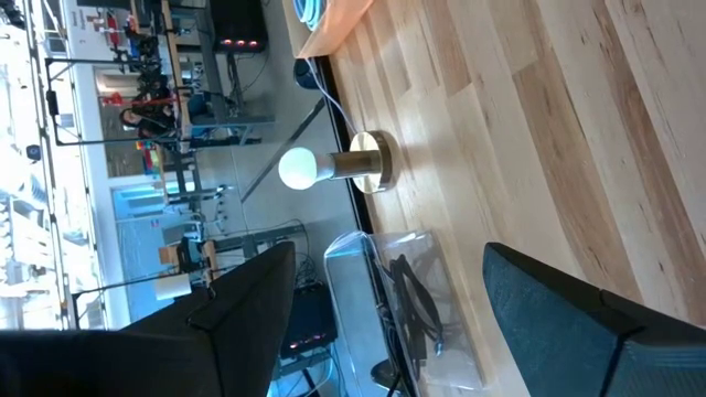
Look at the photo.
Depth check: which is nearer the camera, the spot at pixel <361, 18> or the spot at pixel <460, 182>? The spot at pixel <460, 182>.
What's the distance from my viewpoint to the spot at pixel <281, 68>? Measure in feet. 10.3 ft.
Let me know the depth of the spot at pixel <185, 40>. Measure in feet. 11.4 ft.
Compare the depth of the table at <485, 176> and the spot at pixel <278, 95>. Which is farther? The spot at pixel <278, 95>.
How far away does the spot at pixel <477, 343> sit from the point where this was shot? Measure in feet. 1.4 ft.
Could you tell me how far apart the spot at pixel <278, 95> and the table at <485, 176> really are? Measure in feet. 10.4 ft.
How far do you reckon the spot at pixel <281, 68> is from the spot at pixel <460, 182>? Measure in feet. 10.0 ft.
